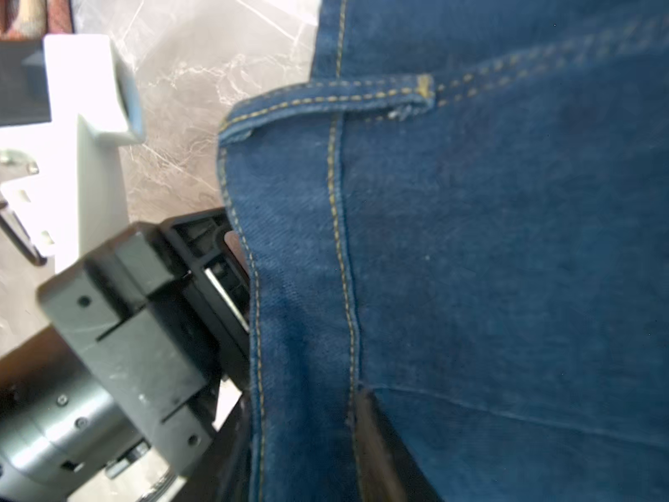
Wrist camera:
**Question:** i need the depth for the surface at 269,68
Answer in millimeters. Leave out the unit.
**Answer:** 159

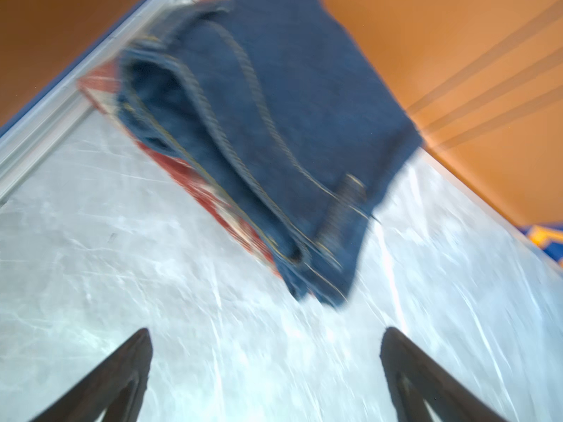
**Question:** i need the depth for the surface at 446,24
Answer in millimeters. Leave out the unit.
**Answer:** 244

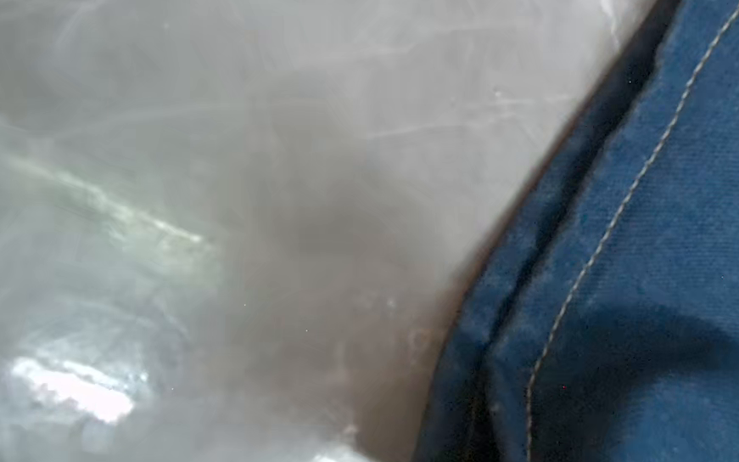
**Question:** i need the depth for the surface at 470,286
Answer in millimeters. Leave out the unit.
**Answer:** 124

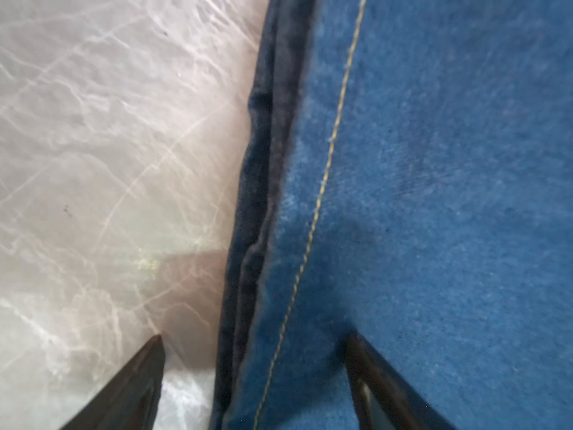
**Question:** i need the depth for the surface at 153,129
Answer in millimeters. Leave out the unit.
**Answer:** 82

